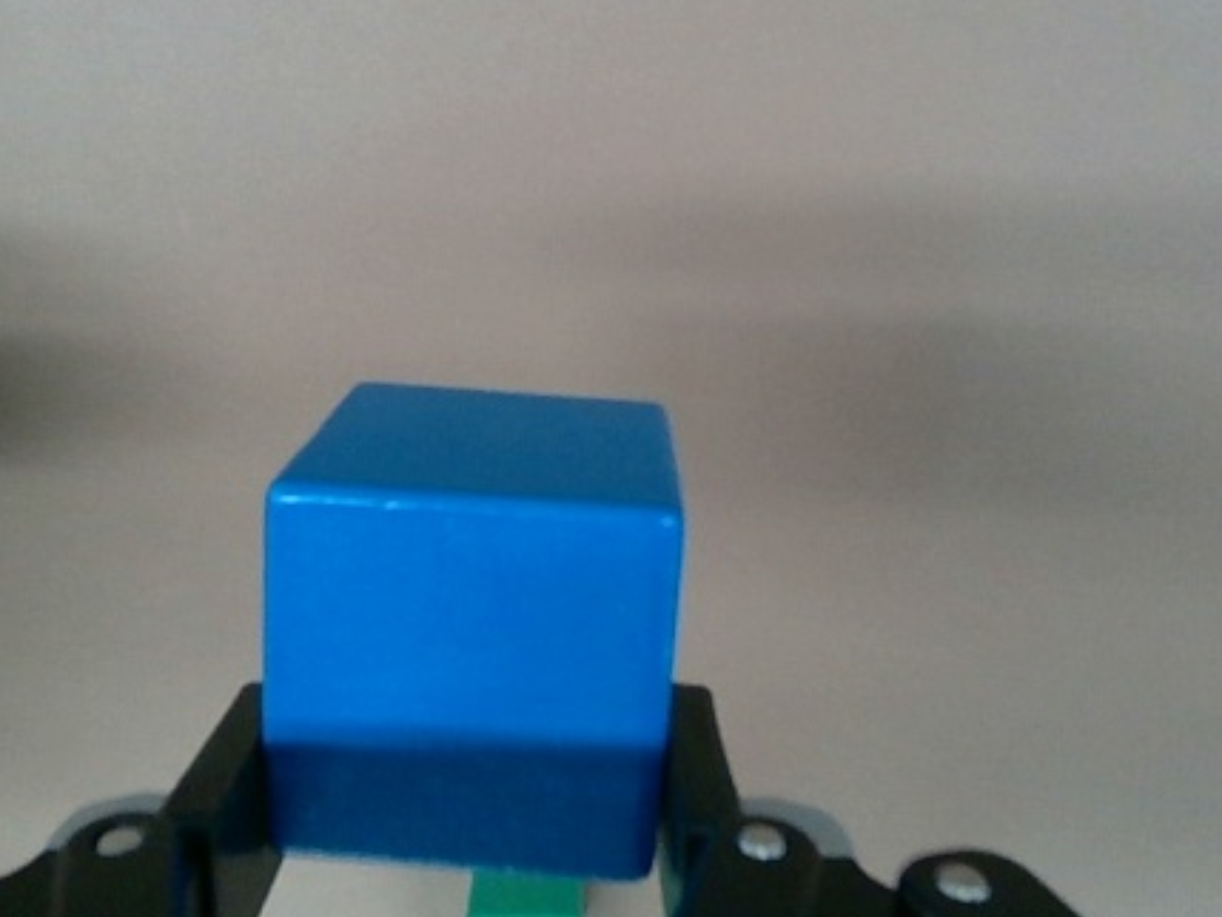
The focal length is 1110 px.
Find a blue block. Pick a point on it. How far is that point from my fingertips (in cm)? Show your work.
Where the fingertips would meet: pixel (481, 747), depth ≈ 16.4 cm
Blue block: pixel (474, 542), depth ≈ 13.4 cm
Ahead = object depth - fingertip depth = 13.4 - 16.4 = -3.0 cm
Right of the fingertips ≈ 0.1 cm
Down from the fingertips ≈ -3.6 cm
Total distance = √(ahead² + right² + down²) = √((-3.0)² + 0.1² + (-3.6)²) = 4.7 cm
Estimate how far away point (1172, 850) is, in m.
0.51
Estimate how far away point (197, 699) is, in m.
0.50
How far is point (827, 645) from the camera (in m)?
0.49
